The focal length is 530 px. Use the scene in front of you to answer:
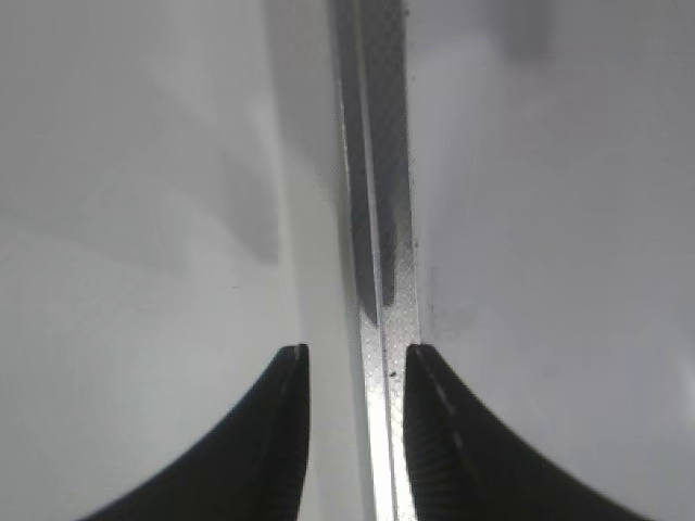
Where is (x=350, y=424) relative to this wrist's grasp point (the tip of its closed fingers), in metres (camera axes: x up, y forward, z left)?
(-0.021, 0.045, 0.002)

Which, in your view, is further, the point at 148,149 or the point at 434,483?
the point at 148,149

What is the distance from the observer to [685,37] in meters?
0.140

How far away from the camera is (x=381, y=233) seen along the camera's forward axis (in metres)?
0.149

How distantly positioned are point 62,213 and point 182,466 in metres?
0.096

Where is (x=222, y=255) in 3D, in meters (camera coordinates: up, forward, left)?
(-0.004, 0.146, 0.034)

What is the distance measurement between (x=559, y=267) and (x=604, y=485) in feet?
0.256

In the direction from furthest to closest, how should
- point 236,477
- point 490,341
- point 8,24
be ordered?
1. point 490,341
2. point 8,24
3. point 236,477

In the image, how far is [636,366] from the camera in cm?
16.4

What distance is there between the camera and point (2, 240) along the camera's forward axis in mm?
145

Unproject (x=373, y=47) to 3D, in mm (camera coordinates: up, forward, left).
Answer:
(50, 136, -6)

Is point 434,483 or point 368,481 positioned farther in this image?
point 368,481

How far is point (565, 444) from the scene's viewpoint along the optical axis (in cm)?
17.0

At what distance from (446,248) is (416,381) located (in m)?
0.058

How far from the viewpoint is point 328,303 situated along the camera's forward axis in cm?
15.3

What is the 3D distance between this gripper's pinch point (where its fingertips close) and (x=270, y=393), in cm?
3.2

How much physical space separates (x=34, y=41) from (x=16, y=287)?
0.214ft

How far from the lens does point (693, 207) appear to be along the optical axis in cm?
15.2

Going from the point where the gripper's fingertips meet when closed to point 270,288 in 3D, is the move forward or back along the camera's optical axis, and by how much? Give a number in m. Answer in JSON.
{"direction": "forward", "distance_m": 0.030}

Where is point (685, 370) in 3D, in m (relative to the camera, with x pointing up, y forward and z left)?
(-0.039, 0.166, -0.104)

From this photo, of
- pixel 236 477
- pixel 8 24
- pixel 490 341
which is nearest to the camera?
pixel 236 477

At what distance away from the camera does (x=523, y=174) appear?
0.147 metres

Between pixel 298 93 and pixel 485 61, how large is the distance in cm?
4.9

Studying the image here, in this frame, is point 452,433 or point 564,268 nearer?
point 452,433

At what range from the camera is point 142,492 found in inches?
2.62

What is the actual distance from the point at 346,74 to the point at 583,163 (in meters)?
0.069

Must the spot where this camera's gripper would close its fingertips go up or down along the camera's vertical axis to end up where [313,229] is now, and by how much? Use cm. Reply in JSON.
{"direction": "up", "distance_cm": 3.9}
